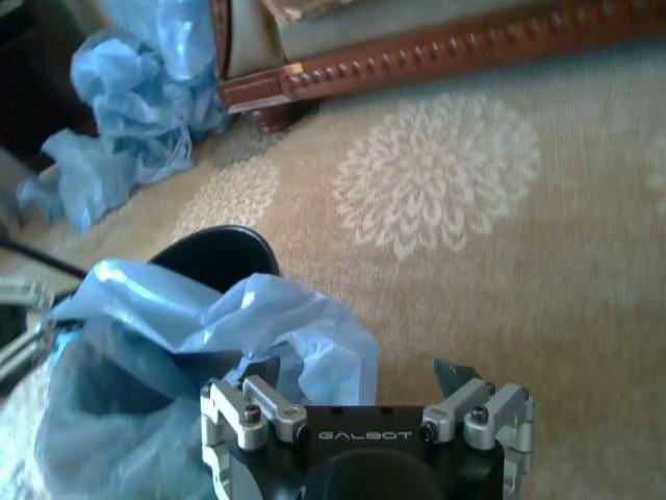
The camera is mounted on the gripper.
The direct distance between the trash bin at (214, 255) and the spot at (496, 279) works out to 42.5 cm.
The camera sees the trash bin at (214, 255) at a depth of 36.2 cm.
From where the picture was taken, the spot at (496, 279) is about 53.9 cm away.
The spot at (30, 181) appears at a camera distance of 129.1 cm.
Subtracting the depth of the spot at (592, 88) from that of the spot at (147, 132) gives 45.9 cm.
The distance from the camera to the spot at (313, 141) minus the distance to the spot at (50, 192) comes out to -30.4 cm.
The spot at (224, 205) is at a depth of 96.0 cm.
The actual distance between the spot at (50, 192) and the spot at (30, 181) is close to 7.2 cm.
